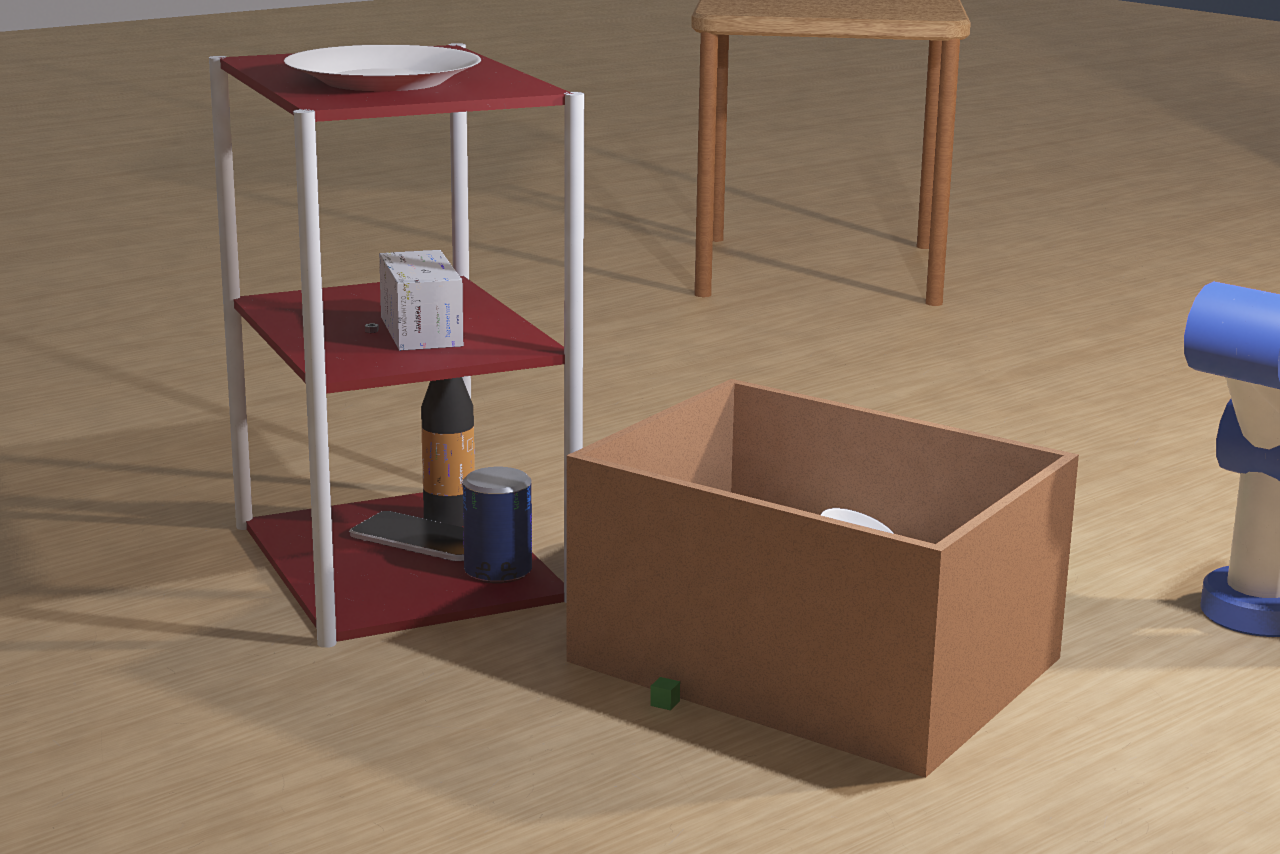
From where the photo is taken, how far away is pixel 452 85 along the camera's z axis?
1.99 meters

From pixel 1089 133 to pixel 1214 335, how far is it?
2.87 metres

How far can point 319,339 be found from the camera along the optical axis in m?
1.91

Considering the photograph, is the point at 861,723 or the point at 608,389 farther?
the point at 608,389

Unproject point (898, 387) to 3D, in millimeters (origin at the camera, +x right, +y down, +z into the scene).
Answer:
(369, -56, 2839)

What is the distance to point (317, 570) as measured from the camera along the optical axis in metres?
1.99

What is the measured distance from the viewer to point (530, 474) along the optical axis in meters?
2.49

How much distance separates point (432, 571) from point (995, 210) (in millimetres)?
2048

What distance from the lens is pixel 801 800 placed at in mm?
1738

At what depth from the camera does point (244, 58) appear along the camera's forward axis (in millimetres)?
2129

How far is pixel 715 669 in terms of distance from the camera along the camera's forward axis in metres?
1.88

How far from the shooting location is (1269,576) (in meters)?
2.07

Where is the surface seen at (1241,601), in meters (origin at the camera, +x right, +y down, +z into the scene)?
(0.626, 0.181, 2.066)

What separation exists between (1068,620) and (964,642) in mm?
347

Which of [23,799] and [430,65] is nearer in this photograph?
[23,799]

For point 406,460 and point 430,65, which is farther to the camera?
point 406,460

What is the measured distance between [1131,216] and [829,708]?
2.30 meters
